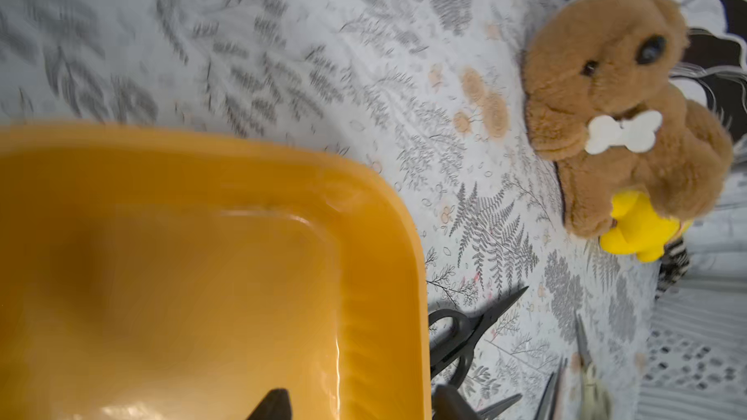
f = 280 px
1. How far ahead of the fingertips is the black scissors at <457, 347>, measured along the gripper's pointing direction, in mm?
112mm
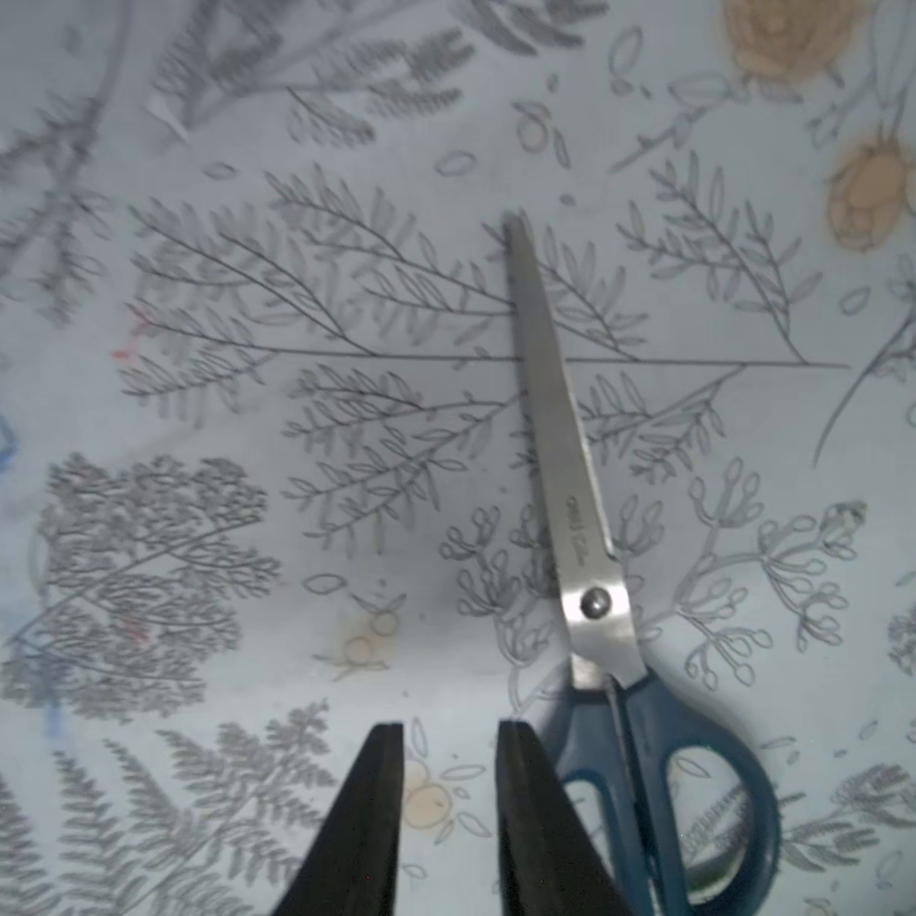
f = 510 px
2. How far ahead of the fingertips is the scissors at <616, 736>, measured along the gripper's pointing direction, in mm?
17mm
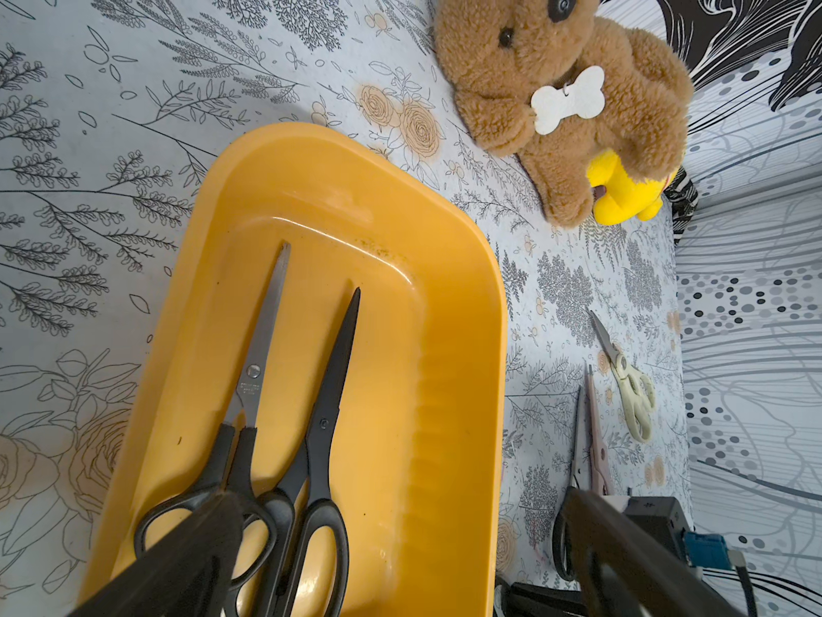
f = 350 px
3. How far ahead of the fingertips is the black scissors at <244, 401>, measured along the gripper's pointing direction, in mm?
66mm
